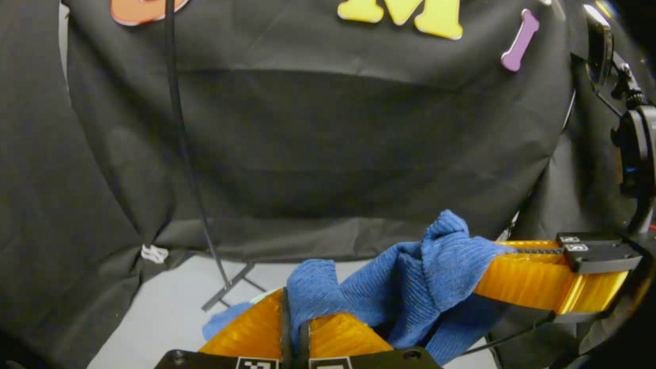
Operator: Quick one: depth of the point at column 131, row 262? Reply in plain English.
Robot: That's 30.2 inches.
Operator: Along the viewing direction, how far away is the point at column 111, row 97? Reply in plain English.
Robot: Approximately 18.3 inches.
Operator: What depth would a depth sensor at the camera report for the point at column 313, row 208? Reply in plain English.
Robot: The depth is 32.9 inches.
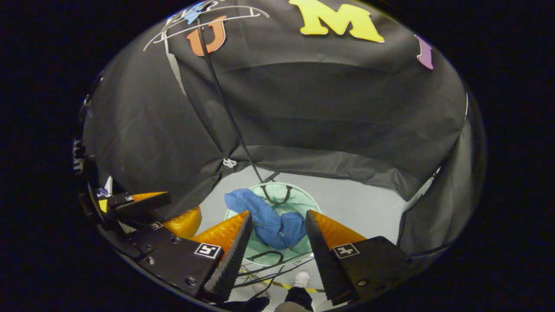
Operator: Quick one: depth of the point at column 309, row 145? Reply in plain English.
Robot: That's 33.8 inches.
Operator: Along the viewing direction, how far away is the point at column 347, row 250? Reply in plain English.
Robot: Approximately 2.4 inches.
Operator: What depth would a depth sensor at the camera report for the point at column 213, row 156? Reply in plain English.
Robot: The depth is 42.7 inches.
